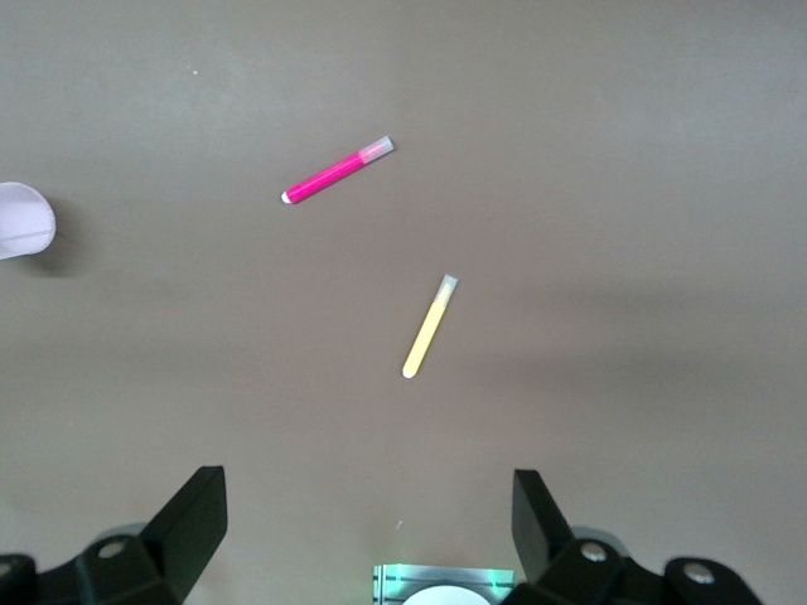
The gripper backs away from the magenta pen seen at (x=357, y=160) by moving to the right.
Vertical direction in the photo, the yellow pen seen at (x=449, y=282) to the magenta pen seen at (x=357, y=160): up.
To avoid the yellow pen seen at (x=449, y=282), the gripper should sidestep left.
